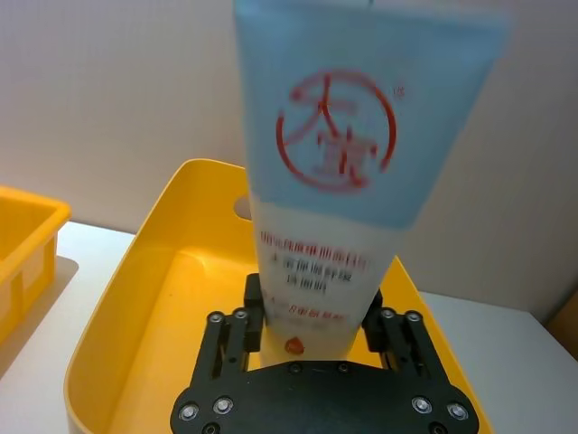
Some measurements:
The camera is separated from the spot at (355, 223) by 10.9 cm.
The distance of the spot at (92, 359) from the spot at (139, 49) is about 27.9 cm.
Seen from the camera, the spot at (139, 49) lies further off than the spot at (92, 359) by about 15.9 cm.
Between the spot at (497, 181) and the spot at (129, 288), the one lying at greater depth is the spot at (497, 181).
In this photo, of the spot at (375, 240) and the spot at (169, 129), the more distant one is the spot at (169, 129).
